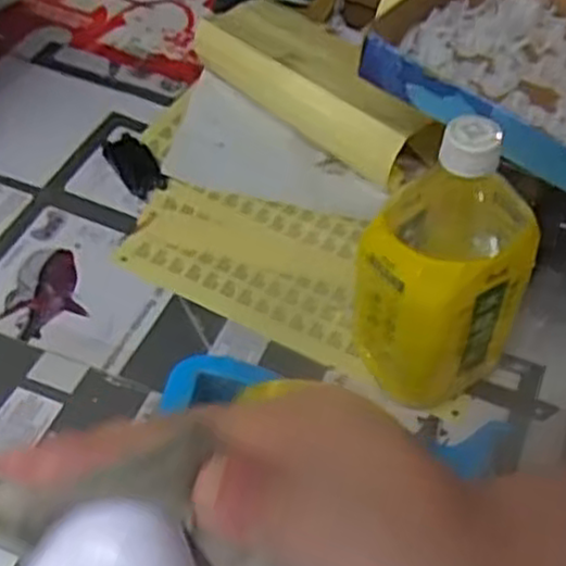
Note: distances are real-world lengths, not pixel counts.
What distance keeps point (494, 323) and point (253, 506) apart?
331 mm

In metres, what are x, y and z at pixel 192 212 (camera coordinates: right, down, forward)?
(-0.072, -0.055, 0.655)

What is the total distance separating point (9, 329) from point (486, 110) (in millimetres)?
361

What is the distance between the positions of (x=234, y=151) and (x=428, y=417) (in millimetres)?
292

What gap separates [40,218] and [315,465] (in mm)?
499

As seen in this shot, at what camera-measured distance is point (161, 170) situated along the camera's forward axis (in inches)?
26.83

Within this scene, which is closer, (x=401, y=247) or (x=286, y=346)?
(x=401, y=247)

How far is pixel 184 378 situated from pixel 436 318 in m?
0.15

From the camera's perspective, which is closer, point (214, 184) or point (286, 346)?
point (286, 346)

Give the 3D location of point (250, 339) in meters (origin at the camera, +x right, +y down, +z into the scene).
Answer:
(-0.023, 0.042, 0.580)

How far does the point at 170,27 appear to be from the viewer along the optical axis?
2.744 feet

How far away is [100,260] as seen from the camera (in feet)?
2.03

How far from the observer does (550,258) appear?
582 mm

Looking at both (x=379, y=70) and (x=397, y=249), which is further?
(x=379, y=70)

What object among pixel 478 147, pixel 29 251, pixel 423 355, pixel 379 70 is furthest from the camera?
pixel 29 251

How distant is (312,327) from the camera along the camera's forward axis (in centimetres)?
59.2

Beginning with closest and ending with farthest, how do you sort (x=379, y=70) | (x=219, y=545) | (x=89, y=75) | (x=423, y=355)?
(x=219, y=545), (x=423, y=355), (x=379, y=70), (x=89, y=75)

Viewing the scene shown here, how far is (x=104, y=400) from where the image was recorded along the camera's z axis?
0.54 m

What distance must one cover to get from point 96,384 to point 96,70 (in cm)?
35.9

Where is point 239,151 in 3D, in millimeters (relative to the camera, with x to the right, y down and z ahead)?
(-36, -110, 692)

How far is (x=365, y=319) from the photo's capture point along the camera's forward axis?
0.52m

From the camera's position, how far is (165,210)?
0.66 metres

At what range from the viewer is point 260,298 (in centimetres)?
60.7
